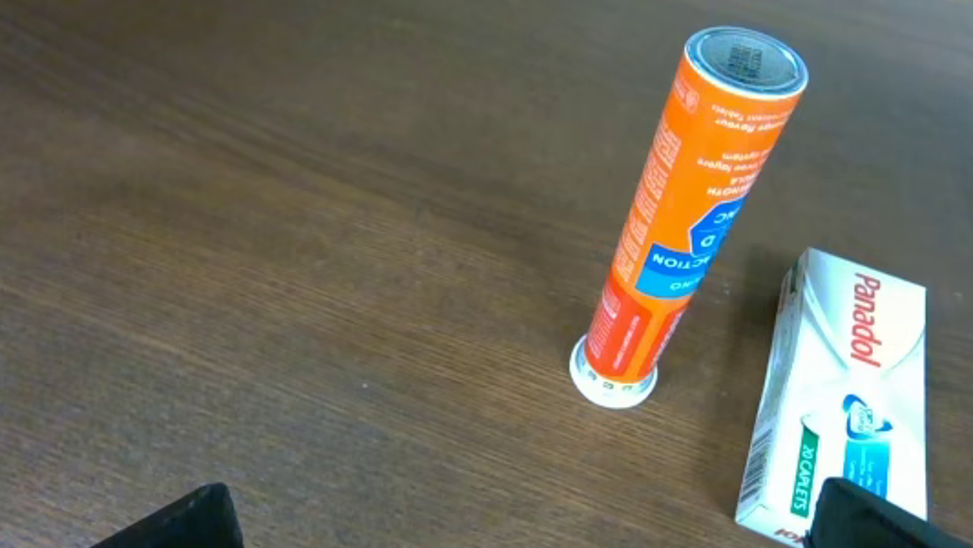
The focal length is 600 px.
Q1. If the orange cylindrical tube were pushed to the right in the image, would it end up nearer the photo's centre?
(a) no
(b) yes
A1. a

Q2. If the camera panned left, would the orange cylindrical tube's distance from the centre of the view grow?
(a) no
(b) yes
A2. b

